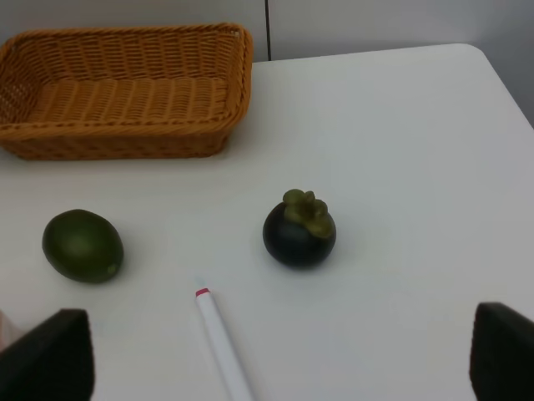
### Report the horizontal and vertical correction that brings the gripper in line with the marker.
35 millimetres to the left and 169 millimetres down

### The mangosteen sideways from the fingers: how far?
24 millimetres to the right

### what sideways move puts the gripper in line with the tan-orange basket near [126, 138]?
141 millimetres to the left

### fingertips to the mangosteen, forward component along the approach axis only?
approx. 265 millimetres

